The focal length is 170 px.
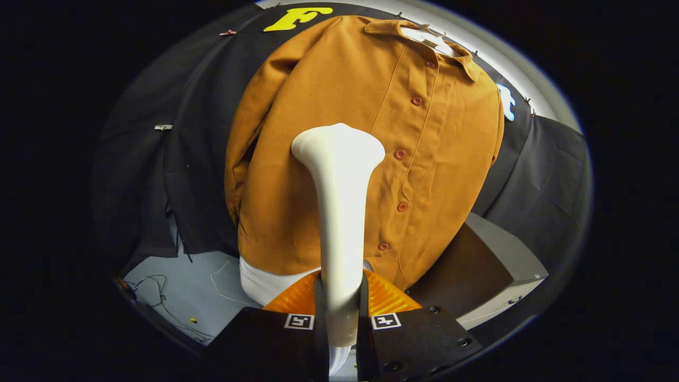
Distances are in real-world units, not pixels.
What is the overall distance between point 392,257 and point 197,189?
88.5cm

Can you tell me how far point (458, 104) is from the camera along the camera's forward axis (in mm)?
188

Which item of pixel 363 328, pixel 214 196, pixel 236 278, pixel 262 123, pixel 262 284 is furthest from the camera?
pixel 236 278

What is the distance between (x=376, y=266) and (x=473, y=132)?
11.65 inches

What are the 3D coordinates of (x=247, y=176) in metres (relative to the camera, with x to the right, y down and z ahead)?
(-0.127, -0.032, 0.203)

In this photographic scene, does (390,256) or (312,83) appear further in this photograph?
(390,256)

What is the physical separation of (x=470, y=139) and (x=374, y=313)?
288mm

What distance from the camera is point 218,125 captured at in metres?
0.48

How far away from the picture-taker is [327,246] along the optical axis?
0.12m

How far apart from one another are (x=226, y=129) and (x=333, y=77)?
55.7 centimetres

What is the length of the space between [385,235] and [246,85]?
72.1 cm

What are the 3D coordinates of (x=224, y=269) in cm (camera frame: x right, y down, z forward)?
(-93.2, 63.8, 100.2)

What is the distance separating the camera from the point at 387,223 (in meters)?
0.24

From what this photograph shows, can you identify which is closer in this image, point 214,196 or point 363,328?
point 363,328

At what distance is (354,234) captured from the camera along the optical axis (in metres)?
0.12

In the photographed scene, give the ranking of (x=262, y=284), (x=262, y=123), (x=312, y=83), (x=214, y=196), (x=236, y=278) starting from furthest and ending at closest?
(x=236, y=278) > (x=214, y=196) > (x=262, y=284) > (x=262, y=123) > (x=312, y=83)

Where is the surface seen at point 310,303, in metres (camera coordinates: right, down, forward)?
(-0.021, 0.073, 0.086)

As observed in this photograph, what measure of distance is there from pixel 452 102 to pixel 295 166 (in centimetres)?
25.9

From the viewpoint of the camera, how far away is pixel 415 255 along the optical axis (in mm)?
254

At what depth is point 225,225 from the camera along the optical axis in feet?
2.55

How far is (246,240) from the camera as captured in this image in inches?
9.12

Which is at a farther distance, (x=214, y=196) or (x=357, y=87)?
(x=214, y=196)

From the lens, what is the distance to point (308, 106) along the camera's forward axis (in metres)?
0.18
